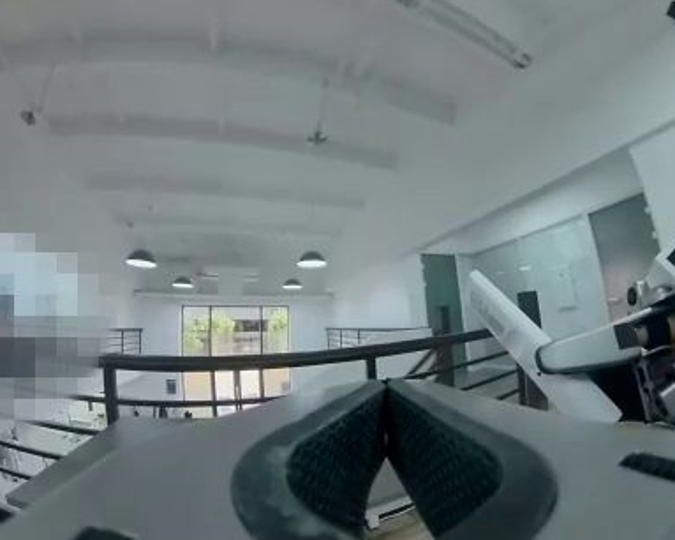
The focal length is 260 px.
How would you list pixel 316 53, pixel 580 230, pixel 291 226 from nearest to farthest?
pixel 316 53 < pixel 580 230 < pixel 291 226

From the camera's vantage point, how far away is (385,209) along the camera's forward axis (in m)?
5.01

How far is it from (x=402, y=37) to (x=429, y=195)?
2185mm

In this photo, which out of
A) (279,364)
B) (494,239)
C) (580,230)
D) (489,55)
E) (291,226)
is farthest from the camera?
(291,226)

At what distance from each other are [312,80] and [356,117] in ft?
3.27

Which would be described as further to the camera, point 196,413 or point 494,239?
point 196,413

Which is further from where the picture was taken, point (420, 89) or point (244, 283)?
point (244, 283)

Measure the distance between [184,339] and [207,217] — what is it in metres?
3.43

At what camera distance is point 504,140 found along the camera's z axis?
2.32m

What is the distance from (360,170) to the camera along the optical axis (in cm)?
467.1

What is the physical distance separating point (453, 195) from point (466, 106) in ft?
3.95

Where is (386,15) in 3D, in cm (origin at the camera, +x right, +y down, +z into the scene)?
(35.1, -233.8, 180.4)

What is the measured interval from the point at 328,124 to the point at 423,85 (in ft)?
4.79

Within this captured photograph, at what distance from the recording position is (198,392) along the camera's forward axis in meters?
8.15

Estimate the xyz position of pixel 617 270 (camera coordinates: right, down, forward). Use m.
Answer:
(3.915, 0.109, 2.533)

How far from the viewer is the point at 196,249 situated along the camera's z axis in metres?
7.22

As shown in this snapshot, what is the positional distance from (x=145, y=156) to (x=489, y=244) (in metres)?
6.61

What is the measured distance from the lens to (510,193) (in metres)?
2.34

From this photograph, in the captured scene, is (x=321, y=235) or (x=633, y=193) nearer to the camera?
(x=633, y=193)

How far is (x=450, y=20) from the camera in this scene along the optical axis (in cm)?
156.9

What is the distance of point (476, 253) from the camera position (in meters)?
5.27

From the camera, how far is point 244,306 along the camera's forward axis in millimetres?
7597

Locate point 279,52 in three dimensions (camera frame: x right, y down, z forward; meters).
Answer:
(-0.709, -2.267, 2.330)
